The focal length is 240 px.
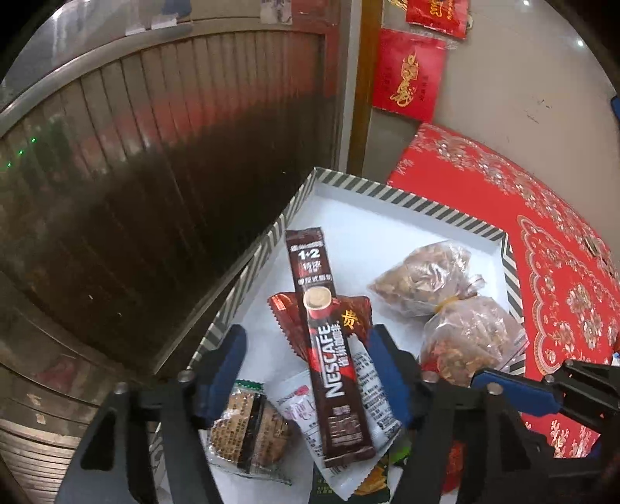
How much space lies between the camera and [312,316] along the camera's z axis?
12.8cm

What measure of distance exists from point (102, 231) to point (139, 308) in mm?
123

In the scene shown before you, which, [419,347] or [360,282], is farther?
[360,282]

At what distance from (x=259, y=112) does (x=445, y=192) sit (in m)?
0.30

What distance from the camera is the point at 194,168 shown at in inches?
10.30

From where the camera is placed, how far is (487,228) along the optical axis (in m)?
0.19

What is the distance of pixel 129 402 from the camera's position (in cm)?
5.4

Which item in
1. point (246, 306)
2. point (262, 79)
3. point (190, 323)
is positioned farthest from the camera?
point (190, 323)

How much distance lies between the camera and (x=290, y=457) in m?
0.11

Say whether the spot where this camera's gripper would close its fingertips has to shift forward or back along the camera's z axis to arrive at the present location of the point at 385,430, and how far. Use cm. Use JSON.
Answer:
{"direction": "back", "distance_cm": 3.5}

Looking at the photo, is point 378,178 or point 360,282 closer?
point 360,282

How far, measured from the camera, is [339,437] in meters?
0.09

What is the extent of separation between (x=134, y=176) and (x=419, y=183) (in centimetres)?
35.4

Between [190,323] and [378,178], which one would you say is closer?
[190,323]

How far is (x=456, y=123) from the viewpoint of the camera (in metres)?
0.46

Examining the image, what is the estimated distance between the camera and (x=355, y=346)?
0.13 metres

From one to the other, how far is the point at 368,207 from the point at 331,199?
0.04 metres

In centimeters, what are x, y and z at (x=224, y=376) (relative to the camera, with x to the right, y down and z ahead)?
(-3.2, 4.3, 8.2)

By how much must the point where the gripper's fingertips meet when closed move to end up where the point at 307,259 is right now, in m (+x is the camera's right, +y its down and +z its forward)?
(0.001, -0.039, 0.015)

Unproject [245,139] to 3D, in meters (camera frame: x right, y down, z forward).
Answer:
(-0.092, -0.193, 0.316)

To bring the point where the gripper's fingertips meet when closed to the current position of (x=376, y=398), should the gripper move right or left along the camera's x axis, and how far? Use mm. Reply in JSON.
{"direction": "right", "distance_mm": 37}

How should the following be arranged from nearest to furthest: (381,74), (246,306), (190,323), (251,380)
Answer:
(251,380) → (246,306) → (190,323) → (381,74)

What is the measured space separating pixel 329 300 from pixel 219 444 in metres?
0.11

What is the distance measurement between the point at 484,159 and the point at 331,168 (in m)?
0.43

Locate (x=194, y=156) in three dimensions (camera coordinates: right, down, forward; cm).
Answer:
(-14.0, -13.9, 25.2)

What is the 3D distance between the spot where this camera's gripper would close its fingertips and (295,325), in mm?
10

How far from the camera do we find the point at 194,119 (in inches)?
8.73
